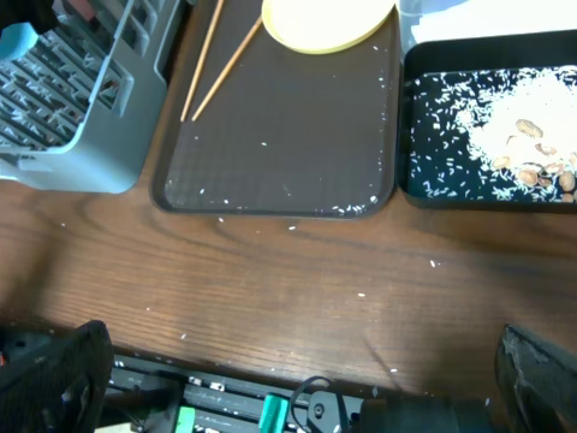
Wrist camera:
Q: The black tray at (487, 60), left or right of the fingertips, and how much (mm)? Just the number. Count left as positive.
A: -202
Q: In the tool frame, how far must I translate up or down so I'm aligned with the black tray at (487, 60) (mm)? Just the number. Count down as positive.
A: -49
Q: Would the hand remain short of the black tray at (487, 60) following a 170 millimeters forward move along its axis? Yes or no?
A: Yes.
